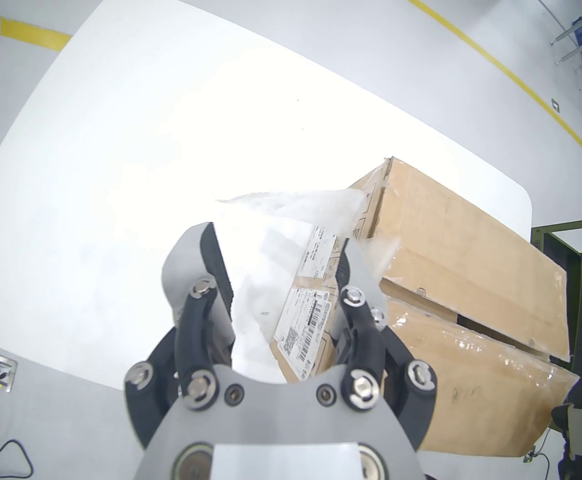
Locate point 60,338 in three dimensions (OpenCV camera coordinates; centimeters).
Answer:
(-28.6, 12.5, 25.6)

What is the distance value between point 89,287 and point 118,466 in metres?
0.237

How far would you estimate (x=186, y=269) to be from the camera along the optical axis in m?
0.090

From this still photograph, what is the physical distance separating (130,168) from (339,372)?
36.1 centimetres

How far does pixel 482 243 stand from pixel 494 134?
1884 mm

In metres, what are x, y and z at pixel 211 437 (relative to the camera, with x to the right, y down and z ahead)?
(-0.017, 0.047, 0.050)

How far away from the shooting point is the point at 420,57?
1.298m

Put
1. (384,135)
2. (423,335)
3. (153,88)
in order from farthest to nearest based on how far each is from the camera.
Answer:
(384,135), (153,88), (423,335)

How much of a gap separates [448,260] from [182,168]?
0.350m

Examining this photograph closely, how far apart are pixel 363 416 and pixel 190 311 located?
63 millimetres

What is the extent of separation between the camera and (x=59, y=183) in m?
0.275

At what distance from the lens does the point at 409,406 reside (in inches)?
2.49

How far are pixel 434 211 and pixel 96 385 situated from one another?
0.447 m

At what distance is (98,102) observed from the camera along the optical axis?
0.968ft

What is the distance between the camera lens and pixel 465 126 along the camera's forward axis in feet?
4.323

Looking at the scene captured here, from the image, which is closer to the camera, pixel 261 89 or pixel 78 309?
pixel 78 309

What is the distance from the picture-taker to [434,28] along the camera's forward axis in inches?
54.09

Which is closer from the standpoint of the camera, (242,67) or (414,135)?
(242,67)

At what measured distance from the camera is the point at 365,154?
39.1 centimetres

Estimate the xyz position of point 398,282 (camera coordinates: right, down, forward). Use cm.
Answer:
(9.9, 3.5, 18.3)

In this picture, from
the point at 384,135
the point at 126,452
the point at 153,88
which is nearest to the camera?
the point at 126,452

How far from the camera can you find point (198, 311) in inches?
3.08

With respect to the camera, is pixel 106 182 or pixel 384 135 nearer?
pixel 106 182
